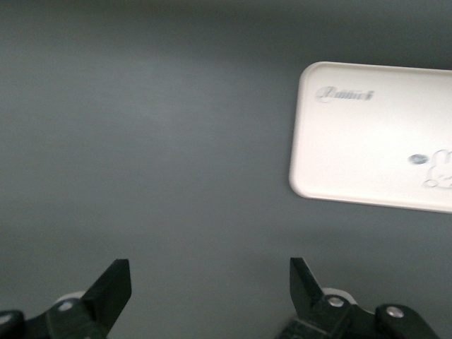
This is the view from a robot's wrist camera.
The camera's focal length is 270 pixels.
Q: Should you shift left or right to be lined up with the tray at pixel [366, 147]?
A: Right, no doubt.
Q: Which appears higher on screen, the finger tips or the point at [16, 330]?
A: In the frame, the finger tips appear higher than the point at [16, 330].
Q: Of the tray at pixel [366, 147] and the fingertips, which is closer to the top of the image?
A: The tray at pixel [366, 147] is nearer the top of the image than the fingertips.
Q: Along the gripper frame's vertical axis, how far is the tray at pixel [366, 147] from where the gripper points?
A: Should be 7.7 cm up.
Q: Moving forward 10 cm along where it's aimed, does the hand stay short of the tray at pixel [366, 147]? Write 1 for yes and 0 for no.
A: 1
